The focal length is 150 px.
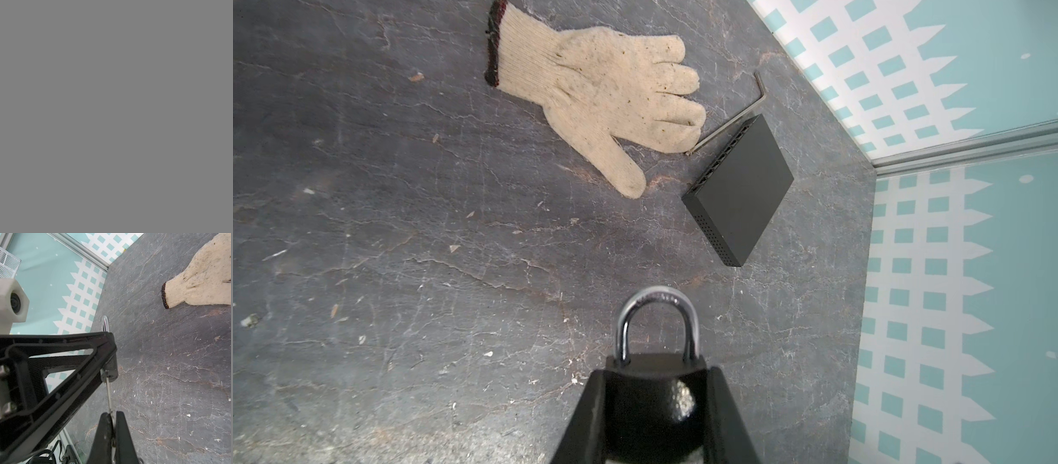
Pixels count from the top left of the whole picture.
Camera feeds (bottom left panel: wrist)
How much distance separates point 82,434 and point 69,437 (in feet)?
0.32

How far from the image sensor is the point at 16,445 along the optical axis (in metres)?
0.08

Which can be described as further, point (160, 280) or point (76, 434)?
point (76, 434)

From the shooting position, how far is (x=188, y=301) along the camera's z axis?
26.0 centimetres

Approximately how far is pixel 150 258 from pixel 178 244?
95 mm

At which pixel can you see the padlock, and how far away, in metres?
(110,370), 0.106 metres

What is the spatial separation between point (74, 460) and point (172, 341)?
1.348 feet

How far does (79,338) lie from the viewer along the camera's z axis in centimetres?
10.9

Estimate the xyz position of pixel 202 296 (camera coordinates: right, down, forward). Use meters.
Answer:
(0.146, -0.082, 0.242)

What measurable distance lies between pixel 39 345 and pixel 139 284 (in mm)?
390

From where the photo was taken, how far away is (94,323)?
0.64 m

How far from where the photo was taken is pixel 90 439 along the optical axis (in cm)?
41.2

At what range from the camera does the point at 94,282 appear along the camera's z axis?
0.76m

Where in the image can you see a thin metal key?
(108, 393)

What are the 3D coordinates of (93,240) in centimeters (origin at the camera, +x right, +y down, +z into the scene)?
(-10.2, -46.5, 64.2)

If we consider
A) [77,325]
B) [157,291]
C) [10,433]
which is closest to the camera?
[10,433]

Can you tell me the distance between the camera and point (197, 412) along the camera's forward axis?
210 mm

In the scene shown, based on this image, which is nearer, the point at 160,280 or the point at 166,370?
the point at 166,370

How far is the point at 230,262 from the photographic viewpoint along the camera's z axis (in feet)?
0.72
